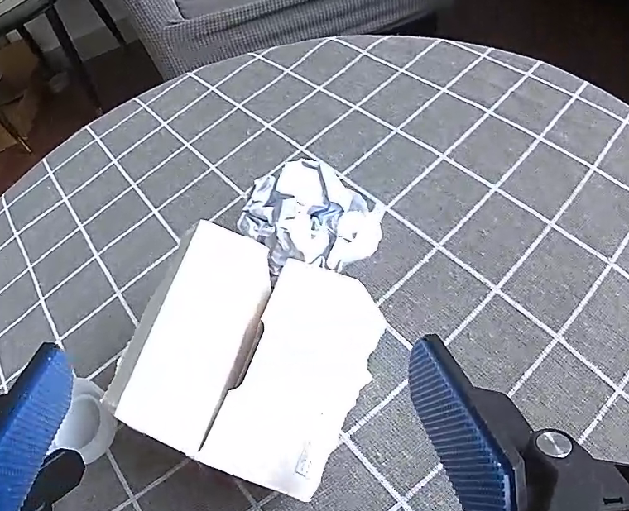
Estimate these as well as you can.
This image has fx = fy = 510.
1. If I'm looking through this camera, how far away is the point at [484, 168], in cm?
Around 22.7 cm.
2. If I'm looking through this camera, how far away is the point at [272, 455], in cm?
Around 14.3 cm.
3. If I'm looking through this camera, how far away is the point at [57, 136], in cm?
Around 132.4 cm.
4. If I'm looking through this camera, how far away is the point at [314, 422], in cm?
Around 14.8 cm.
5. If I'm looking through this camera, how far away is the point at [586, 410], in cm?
Around 15.5 cm.
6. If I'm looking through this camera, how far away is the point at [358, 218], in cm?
Around 19.6 cm.
